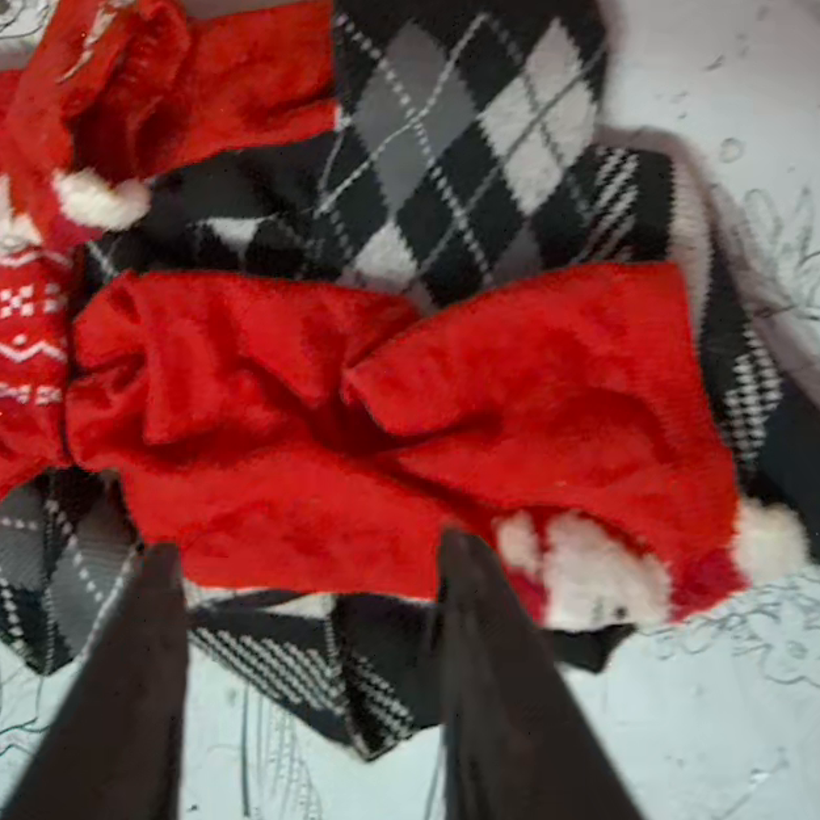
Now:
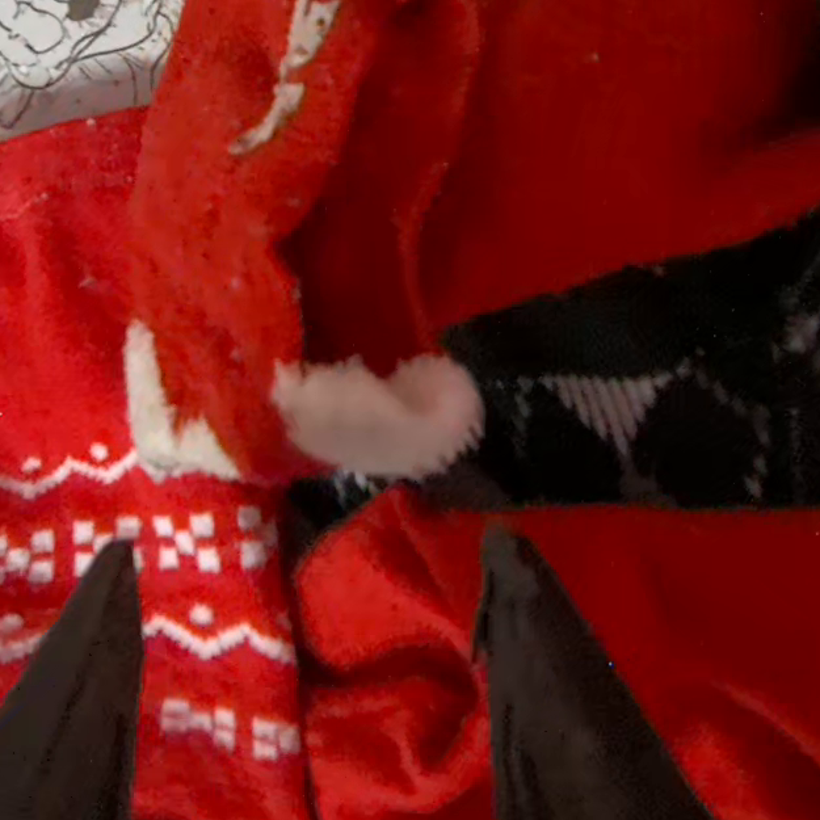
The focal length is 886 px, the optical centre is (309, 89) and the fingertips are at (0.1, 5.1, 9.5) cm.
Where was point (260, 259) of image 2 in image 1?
[56, 125]
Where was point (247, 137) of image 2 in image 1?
[63, 75]
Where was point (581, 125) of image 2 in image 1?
[223, 88]
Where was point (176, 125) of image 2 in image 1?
[35, 74]
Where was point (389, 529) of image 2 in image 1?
[121, 291]
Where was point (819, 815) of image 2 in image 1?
[286, 410]
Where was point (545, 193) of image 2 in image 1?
[200, 118]
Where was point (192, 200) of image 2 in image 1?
[34, 106]
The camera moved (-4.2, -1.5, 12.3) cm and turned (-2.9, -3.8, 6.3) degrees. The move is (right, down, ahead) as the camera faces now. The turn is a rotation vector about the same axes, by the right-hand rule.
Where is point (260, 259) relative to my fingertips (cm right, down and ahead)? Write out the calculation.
In image 1: (56, 125)
Lens distortion: small
Corrected for the turn = (56, 125) rotated by (2.9, 3.8, -6.3) degrees = (122, 104)
Disparity in y = 104 - 259 = -155 px
Pixels from centre = 104 - 89 = 15 px
Depth = (focal length × move down - pixels from centre × move ahead) / disparity = (886 × (-1.5) - 15 × 12.3) / (-155) = (-1329 - 184.5) / (-155) = -1513.5 / (-155) = 9.8 cm
Right of the camera ≈ -0.5 cm
Down from the camera ≈ 1.7 cm
From the fingertips = (right, down, depth) - fingertips = (-0.5, 1.7, 9.8) - (0.1, 5.1, 9.5) = (-0.6, -3.4, 0.3) cm
Between the fingers? no
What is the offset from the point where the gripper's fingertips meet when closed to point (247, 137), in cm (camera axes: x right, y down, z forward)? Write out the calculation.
In image 1: (63, 75)
Lens distortion: small
Corrected for the turn = (63, 75) rotated by (2.9, 3.8, -6.3) degrees = (122, 54)
Disparity in x = 122 - 247 = -125 px
Pixels from centre = 122 - 309 = -187 px
Depth = (focal length × move right - pixels from centre × move ahead) / disparity = (886 × (-4.2) - (-187) × 12.3) / (-125) = (-3721.2 - (-2300.1)) / (-125) = -1421.1 / (-125) = 11.4 cm
Right of the camera = (x - centre x) × depth / focal length = (247 - 309) × 11.4 / 886 = -0.8 cm
Down from the camera = (y - centre y) × depth / focal length = (137 - 89) × 11.4 / 886 = 0.6 cm
From the fingertips = (right, down, depth) - fingertips = (-0.8, 0.6, 11.4) - (0.1, 5.1, 9.5) = (-0.9, -4.5, 1.9) cm
Between the fingers? no
